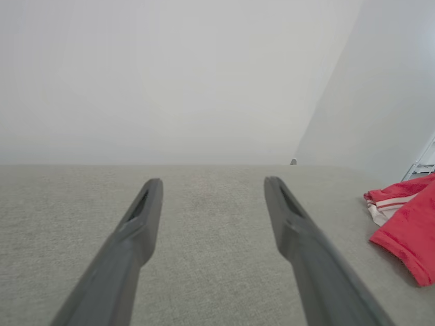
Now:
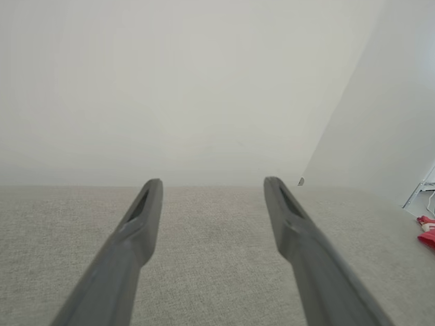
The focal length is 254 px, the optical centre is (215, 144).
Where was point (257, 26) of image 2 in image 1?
[244, 8]
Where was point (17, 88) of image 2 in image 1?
[11, 72]
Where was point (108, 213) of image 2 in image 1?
[101, 186]
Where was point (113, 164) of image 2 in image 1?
[108, 145]
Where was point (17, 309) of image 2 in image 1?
[17, 264]
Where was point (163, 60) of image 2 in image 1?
[152, 43]
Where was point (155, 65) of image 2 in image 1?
[145, 47]
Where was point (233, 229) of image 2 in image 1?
[218, 200]
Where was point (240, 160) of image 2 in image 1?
[232, 141]
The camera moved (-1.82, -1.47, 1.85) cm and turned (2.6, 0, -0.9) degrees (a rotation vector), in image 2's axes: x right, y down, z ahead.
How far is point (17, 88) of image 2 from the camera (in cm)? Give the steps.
In image 1: (11, 72)
Lens distortion: too large to triangulate
Estimated depth ≈ 34.5 cm
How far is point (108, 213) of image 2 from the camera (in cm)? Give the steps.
In image 1: (101, 186)
Lens distortion: small
Corrected for the turn = (101, 186) rotated by (-2.6, 0, 0.9) degrees = (99, 196)
Disparity in y = 196 - 213 = -17 px
Pixels from centre = 196 - 144 = 52 px
Depth = (focal length * move down - pixels from centre * move ahead) / disparity = (254 * (-1.47) - 52 * 1.85) / (-17) = (-373.38 - 96.2) / (-17) = -469.58 / (-17) = 27.6 cm
